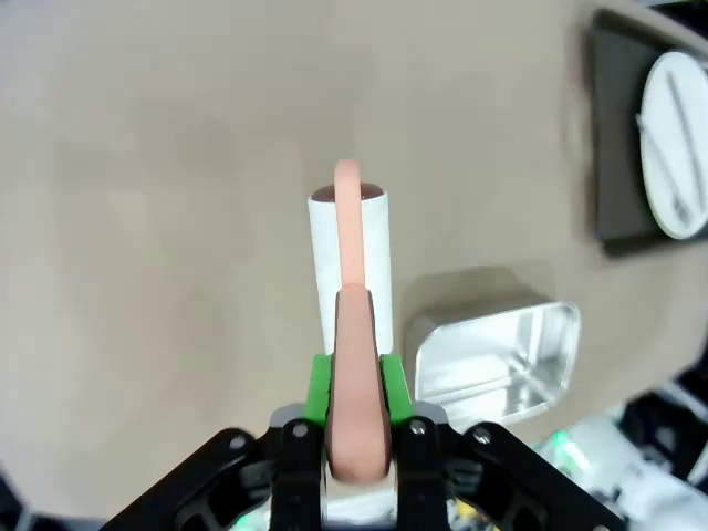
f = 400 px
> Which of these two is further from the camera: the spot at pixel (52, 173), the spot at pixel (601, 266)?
The spot at pixel (601, 266).
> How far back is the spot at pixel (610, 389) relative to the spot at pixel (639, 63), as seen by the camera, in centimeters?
~15 centimeters.
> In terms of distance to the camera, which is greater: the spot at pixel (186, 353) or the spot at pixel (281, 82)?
The spot at pixel (186, 353).
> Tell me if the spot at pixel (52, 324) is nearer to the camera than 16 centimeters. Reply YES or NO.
NO.
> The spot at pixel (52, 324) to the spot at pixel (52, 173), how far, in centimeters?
~14 centimeters.
